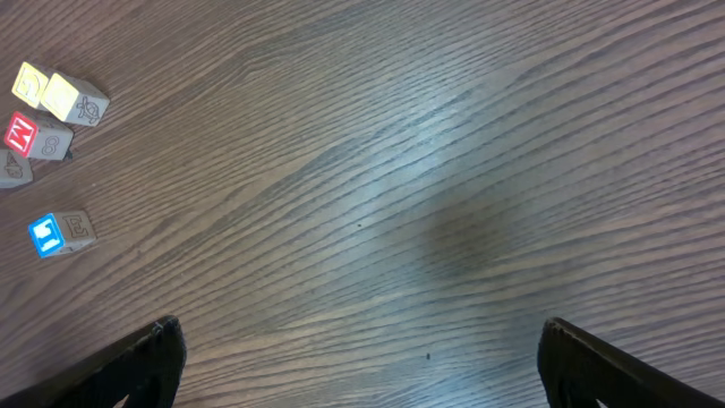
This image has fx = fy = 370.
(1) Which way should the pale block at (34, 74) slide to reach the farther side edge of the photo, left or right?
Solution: right
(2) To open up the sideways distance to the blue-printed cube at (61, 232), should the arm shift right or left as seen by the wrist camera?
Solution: right
